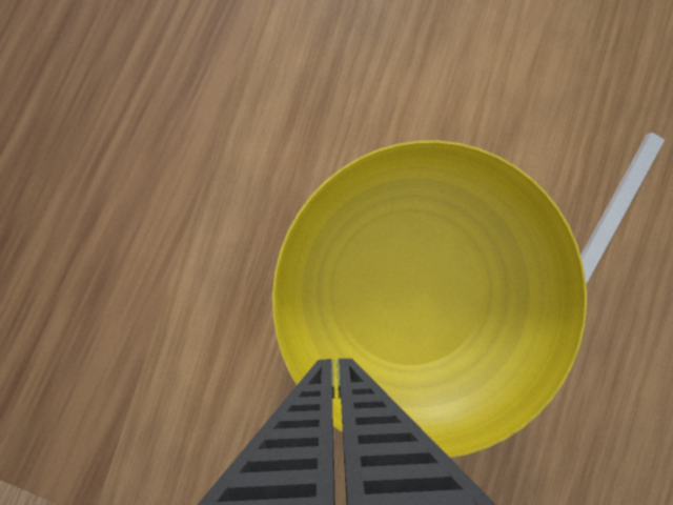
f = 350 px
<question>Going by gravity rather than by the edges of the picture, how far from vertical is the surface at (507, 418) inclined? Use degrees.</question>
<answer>roughly 10 deg</answer>
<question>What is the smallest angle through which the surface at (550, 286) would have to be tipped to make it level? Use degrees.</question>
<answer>roughly 58 deg</answer>
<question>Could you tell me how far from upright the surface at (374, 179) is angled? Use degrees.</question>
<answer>roughly 42 deg</answer>
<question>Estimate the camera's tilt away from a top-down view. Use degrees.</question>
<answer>roughly 2 deg</answer>
